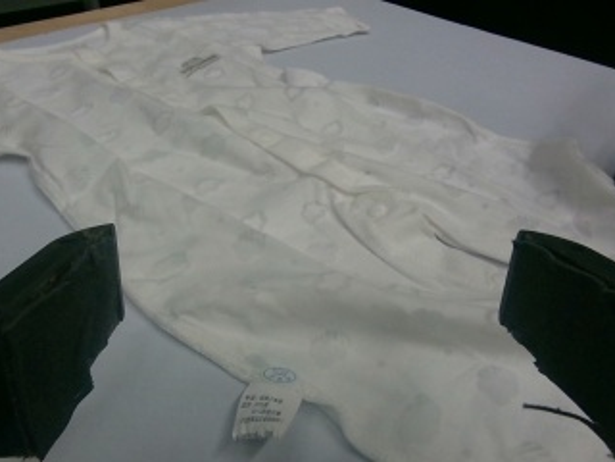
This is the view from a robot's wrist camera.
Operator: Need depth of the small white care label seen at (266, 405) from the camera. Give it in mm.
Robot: 156 mm
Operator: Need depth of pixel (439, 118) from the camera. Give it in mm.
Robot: 343 mm
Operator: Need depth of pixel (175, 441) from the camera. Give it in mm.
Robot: 141 mm
